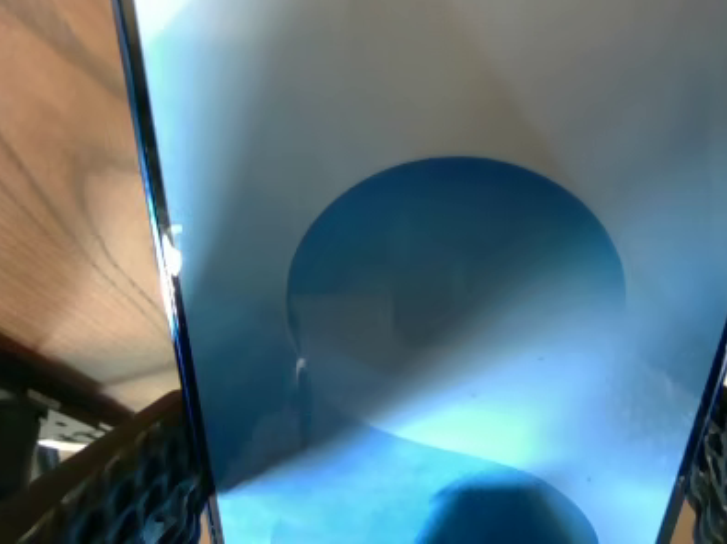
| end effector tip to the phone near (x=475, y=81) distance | 6 centimeters |
